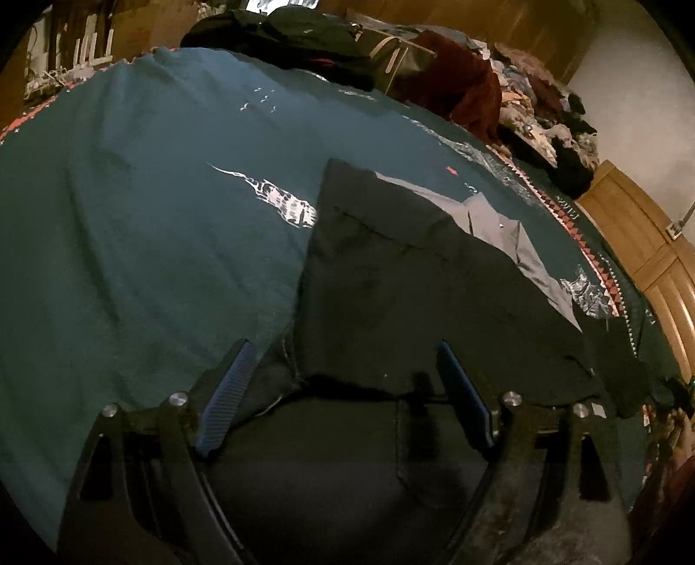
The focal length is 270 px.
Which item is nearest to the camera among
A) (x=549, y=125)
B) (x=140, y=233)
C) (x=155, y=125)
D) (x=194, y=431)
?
(x=194, y=431)

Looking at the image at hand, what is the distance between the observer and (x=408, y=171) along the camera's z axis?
0.946ft

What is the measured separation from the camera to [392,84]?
0.642m

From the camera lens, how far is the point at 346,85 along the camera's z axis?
0.569 m

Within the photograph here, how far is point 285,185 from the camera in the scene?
175 millimetres

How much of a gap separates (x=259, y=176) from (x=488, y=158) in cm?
77.8

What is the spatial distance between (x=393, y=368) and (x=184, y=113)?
0.865 feet

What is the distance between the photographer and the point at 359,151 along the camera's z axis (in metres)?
0.266

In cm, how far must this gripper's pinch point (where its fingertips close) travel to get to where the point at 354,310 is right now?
2.1

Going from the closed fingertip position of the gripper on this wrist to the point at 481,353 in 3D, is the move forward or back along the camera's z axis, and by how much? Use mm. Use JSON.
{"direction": "forward", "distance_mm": 25}

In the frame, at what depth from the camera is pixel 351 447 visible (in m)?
0.094

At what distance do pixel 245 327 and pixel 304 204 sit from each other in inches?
3.78

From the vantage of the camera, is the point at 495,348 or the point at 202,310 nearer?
the point at 202,310

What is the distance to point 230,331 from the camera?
4.01 inches

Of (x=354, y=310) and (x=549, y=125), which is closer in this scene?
(x=354, y=310)

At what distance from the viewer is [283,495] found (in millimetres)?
70

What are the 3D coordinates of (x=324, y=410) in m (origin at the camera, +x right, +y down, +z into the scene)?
(-0.009, 0.055, 0.104)

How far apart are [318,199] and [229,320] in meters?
0.110

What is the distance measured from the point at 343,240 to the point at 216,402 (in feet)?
0.389

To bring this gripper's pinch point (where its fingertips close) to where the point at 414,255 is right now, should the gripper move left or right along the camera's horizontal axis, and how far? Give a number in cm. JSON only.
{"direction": "right", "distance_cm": 4.9}

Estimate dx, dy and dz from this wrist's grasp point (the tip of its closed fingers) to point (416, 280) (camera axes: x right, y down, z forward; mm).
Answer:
(46, -35, 37)

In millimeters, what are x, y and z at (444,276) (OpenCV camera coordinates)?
(71, -3, 183)

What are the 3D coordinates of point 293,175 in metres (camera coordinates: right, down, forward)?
(-0.039, -0.078, 0.187)

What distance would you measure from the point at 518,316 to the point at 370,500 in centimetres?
18.8

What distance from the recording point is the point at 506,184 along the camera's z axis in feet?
1.786

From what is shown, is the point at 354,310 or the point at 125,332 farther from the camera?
the point at 354,310

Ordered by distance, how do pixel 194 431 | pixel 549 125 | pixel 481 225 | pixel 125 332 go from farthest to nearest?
1. pixel 549 125
2. pixel 481 225
3. pixel 125 332
4. pixel 194 431
